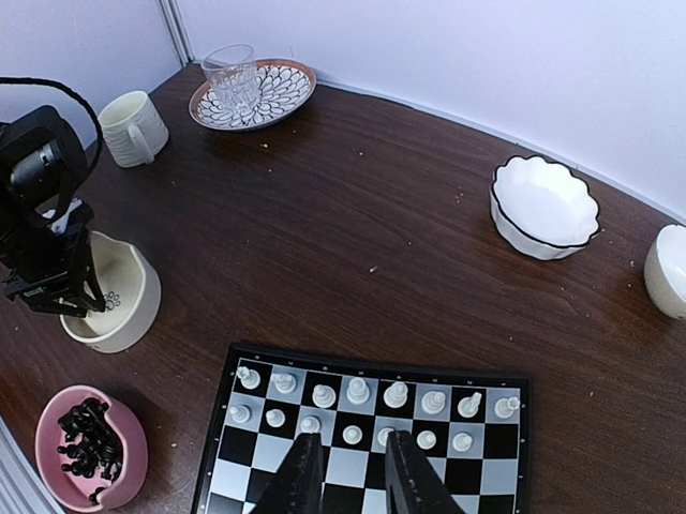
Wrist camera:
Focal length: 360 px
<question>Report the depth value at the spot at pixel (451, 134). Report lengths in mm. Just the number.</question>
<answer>494</answer>
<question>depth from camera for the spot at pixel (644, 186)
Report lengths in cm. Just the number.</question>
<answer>42.9</answer>
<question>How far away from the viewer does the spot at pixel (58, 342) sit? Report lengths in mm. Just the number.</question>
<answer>340</answer>
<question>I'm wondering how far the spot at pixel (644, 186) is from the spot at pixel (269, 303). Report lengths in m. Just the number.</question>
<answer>0.566</answer>
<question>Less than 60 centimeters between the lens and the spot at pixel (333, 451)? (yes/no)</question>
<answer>Yes.</answer>
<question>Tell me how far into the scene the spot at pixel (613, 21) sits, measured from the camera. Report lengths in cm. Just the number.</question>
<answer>29.6</answer>
